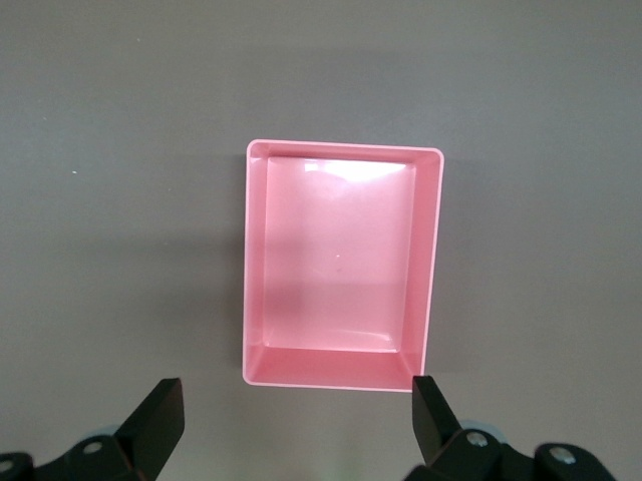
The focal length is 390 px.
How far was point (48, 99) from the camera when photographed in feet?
1.840

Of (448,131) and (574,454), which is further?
(448,131)

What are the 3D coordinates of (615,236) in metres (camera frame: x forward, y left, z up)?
(0.584, -0.444, 0.008)

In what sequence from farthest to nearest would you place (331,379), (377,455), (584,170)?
(377,455), (584,170), (331,379)

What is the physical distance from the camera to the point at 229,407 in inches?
24.86

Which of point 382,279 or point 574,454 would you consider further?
point 382,279

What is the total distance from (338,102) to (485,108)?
212mm

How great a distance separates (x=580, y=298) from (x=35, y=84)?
0.877 metres

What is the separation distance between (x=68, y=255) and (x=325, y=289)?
401 mm

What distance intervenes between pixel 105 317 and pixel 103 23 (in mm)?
436

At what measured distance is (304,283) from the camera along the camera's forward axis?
0.599 meters

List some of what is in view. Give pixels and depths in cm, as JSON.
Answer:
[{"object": "pink bin", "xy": [341, 262], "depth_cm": 59.3}]

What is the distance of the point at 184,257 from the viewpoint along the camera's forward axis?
0.595 metres

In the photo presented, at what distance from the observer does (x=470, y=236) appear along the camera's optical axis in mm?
586

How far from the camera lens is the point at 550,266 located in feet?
1.941

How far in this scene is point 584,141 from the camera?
563mm

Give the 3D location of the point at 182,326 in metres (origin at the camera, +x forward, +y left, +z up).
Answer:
(0.611, 0.223, -0.133)

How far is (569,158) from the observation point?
0.567m
